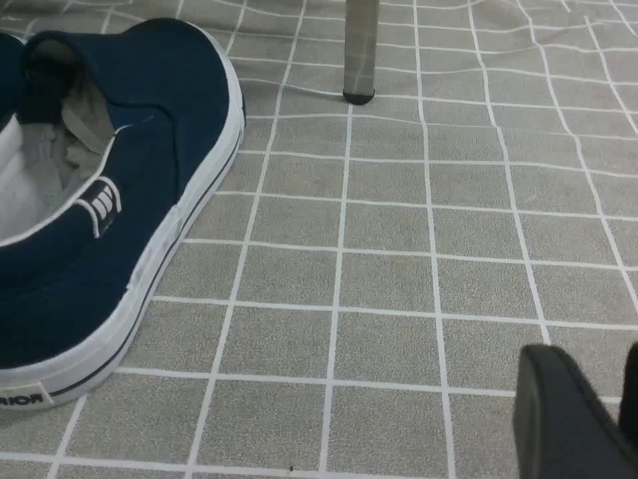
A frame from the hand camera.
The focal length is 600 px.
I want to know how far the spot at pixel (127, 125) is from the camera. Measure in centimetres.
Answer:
28.6cm
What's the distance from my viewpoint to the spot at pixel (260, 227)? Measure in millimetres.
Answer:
356mm
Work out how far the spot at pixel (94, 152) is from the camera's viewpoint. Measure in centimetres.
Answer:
34.7cm
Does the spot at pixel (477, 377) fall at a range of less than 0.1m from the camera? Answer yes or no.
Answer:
no
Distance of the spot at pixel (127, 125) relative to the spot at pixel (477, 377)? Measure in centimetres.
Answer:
19.9cm
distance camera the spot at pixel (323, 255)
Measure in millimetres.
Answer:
338mm
